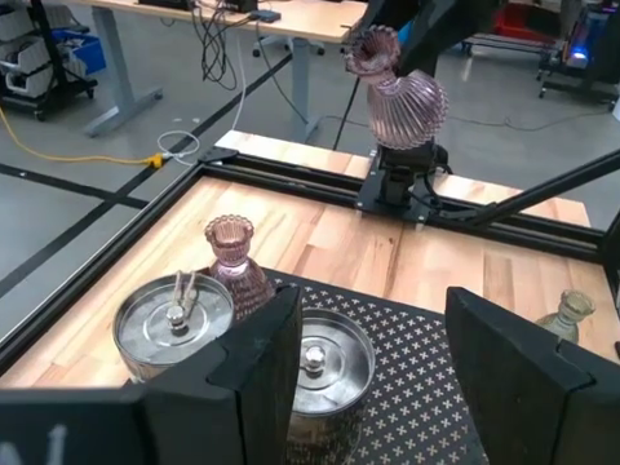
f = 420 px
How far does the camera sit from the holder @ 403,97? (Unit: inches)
11.5 in.
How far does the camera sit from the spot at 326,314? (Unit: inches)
11.4 in.
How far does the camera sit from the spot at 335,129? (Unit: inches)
126.5 in.
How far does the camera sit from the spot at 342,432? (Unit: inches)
10.2 in.
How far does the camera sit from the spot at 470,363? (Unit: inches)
3.4 in.
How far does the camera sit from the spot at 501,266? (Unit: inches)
25.9 in.
